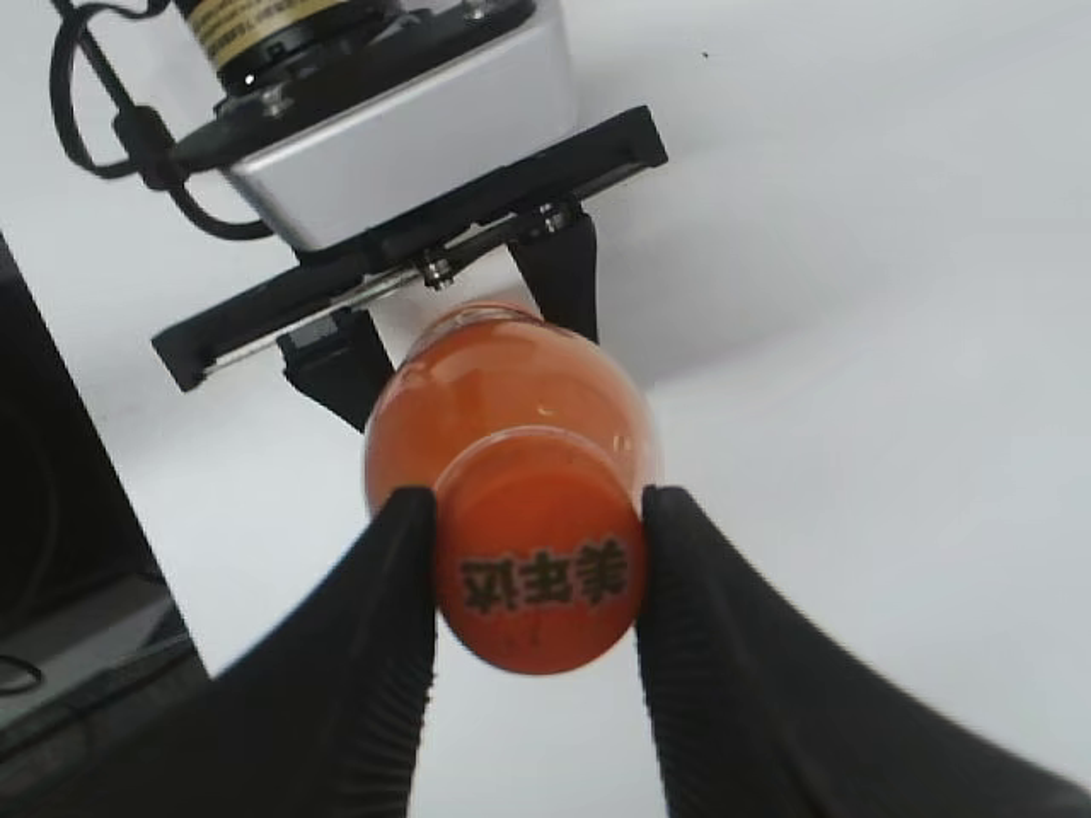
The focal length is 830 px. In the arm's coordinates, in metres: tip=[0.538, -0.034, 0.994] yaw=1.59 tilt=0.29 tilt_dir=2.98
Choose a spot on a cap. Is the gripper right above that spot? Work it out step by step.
Cap: pixel (537, 578)
Spot straight below the gripper: (541, 552)
Error right in the picture ≈ -0.001 m
Error up in the picture ≈ 0.000 m
Picture right, in the arm's axes = (cos(yaw), sin(yaw)) = (cos(1.59), sin(1.59)) = (-0.019, 1.000)
Picture up, in the arm's axes = (-sin(yaw), cos(yaw)) = (-1.000, -0.019)
Move = error right · picture right + error up · picture up = -0.001 · (-0.019, 1.000) + 0.000 · (-1.000, -0.019) = (0.000, -0.001) m
Target = tip + move = (0.538, -0.034) + (0.000, -0.001) = (0.538, -0.035) m
Distance to move = √(0.000² + (-0.001)²) = 0.001 m
Lined up (within 0.02 m)? 0.001 < 0.02, so yes
